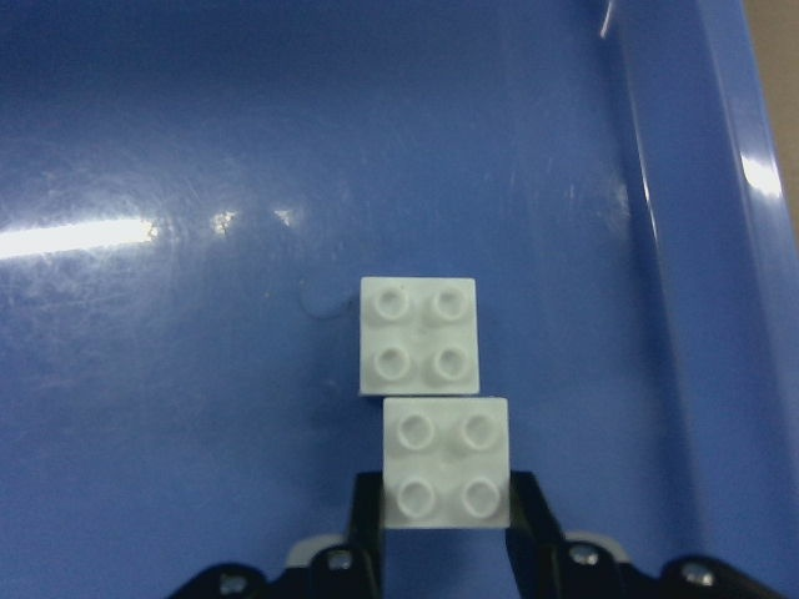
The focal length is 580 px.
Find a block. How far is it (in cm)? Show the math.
Location: (445, 443)
Edges: (446, 398), (446, 527)
Size in pixels = 527 - 398 = 129 px
True size ≈ 3.1 cm
Depth = focal length · true size / size in pixels = 580 · 3.1 / 129 = 13.9 cm
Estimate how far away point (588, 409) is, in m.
0.175
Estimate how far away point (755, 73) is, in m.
0.169
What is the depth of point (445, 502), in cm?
14.3
